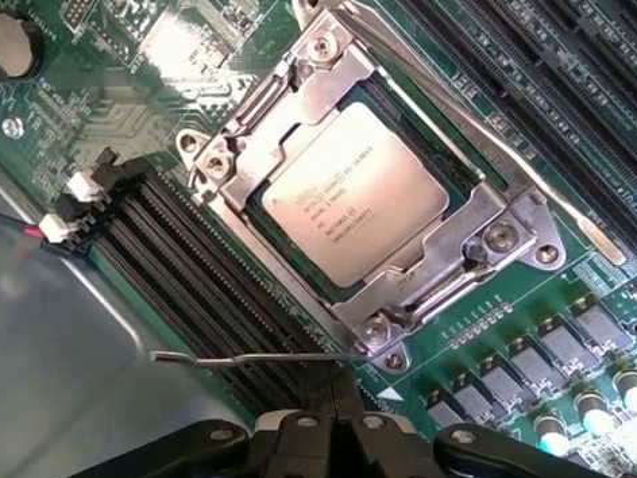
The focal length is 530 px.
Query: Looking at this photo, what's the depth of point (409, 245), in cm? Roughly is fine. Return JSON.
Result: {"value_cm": 15}
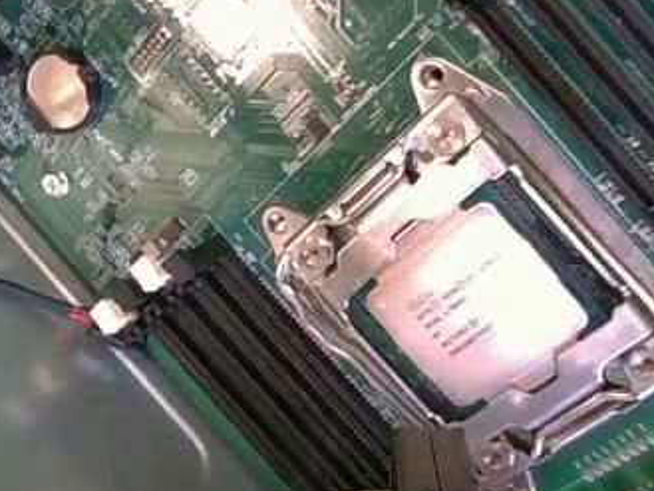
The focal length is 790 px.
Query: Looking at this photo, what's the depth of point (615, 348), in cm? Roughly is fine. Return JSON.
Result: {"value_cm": 18}
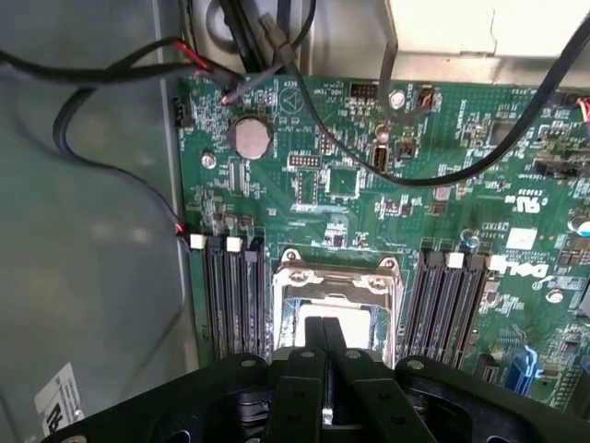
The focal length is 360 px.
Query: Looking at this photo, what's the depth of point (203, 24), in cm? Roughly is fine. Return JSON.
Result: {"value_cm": 19}
